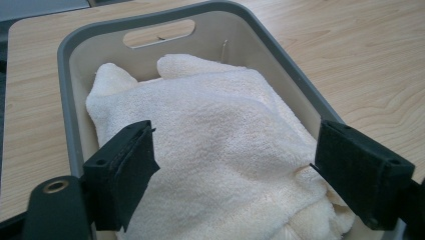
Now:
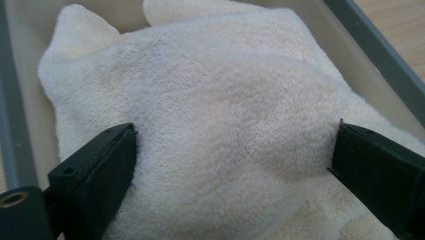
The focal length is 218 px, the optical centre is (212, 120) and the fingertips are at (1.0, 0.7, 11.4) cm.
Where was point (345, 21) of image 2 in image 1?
[292, 77]
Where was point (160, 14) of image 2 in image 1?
[169, 70]
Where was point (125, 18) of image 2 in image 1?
[142, 71]
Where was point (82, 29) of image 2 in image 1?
[114, 79]
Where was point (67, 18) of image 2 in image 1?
[104, 72]
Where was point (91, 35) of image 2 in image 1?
[119, 83]
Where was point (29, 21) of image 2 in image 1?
[79, 74]
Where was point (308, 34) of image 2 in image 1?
[266, 85]
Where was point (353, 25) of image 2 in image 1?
[297, 80]
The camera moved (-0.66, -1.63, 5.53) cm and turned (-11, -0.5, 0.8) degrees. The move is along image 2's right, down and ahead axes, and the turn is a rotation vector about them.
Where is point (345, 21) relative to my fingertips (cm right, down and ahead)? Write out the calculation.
Same point in image 1: (292, 77)
Lens distortion: small
Without the rotation = (292, 77) rotated by (11, 0.5, -0.8) degrees = (298, 30)
Parallax in x = 298 - 345 = -47 px
Pixels from centre = 298 - 212 = 86 px
Depth = (focal length · move right - pixels from centre · move ahead) / parallax = (218 · (-0.66) - 86 · 5.53) / (-47) = (-143.88 - 475.58) / (-47) = -619.46 / (-47) = 13.2 cm
Right of the camera = (x - centre x) · depth / focal length = (345 - 212) · 13.2 / 218 = 8.1 cm
Down from the camera = (y - centre y) · depth / focal length = (21 - 120) · 13.2 / 218 = -6.0 cm
Offset = (right, down, depth) - fingertips = (8.1, -6.0, 13.2) - (1.0, 0.7, 11.4) = (7.1, -6.7, 1.8) cm
Is that point where the fingertips would close? no
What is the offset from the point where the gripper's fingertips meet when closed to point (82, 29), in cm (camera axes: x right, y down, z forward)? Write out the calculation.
Same point in image 1: (114, 79)
Lens distortion: small
Without the rotation = (114, 79) rotated by (11, 0.5, -0.8) degrees = (110, 35)
Parallax in x = 110 - 82 = 28 px
Pixels from centre = 110 - 212 = -102 px
Depth = (focal length · move right - pixels from centre · move ahead) / parallax = (218 · (-0.66) - (-102) · 5.53) / 28 = (-143.88 - (-564.06)) / 28 = 420.18 / 28 = 15.0 cm
Right of the camera = (x - centre x) · depth / focal length = (82 - 212) · 15.0 / 218 = -8.9 cm
Down from the camera = (y - centre y) · depth / focal length = (29 - 120) · 15.0 / 218 = -6.3 cm
Offset = (right, down, depth) - fingertips = (-8.9, -6.3, 15.0) - (1.0, 0.7, 11.4) = (-9.9, -7.0, 3.6) cm
Is that point where the fingertips would close? no
